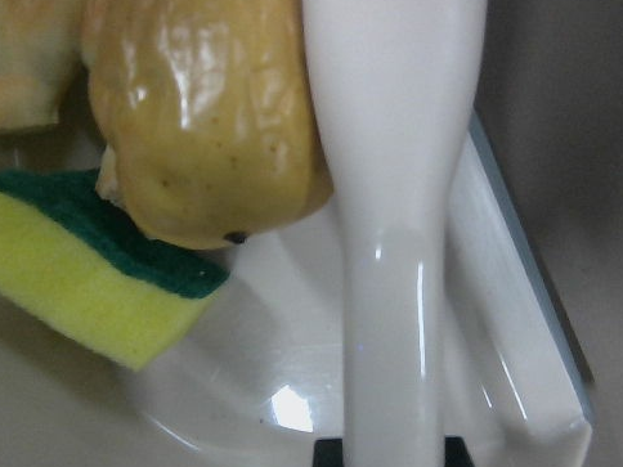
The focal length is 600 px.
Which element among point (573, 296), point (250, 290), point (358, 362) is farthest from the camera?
point (250, 290)

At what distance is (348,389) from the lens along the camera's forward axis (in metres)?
0.129

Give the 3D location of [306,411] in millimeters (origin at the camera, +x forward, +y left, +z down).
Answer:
(225, 2, 68)

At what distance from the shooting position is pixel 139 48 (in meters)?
0.136

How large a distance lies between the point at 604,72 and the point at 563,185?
0.035 meters

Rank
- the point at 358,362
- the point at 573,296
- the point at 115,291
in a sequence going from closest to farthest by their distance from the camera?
the point at 358,362 → the point at 115,291 → the point at 573,296

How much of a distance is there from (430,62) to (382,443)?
0.079 metres

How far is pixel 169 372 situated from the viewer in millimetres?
231

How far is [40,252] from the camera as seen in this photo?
165 millimetres

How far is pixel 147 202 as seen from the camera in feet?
0.461

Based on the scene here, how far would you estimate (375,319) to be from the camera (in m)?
0.125

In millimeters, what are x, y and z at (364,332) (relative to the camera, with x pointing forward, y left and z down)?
(126, -11, 21)

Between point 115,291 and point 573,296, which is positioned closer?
point 115,291

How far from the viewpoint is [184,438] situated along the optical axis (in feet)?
0.737

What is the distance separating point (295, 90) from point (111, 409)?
13.3cm

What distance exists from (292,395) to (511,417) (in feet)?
0.264

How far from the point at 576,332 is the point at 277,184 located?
0.397 feet

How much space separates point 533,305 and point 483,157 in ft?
0.173

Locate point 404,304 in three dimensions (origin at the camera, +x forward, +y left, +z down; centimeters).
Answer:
(12.3, -1.9, 1.5)

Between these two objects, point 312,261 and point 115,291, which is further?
point 312,261

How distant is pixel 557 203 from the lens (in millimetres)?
188

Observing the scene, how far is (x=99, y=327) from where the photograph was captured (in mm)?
170

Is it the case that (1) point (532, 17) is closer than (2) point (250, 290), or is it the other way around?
(1) point (532, 17)
